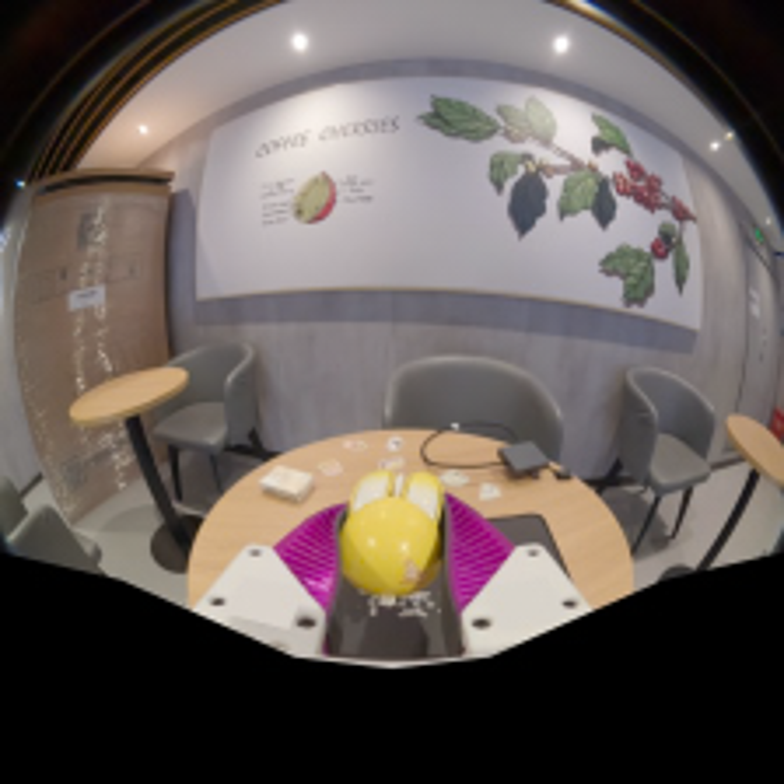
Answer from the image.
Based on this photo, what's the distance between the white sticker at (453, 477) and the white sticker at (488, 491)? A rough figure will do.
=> 59 mm
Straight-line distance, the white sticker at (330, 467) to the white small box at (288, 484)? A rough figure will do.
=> 89 mm
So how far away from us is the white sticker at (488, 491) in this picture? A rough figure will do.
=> 399 mm
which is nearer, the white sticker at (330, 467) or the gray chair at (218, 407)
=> The white sticker
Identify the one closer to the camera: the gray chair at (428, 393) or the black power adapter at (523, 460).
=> The black power adapter
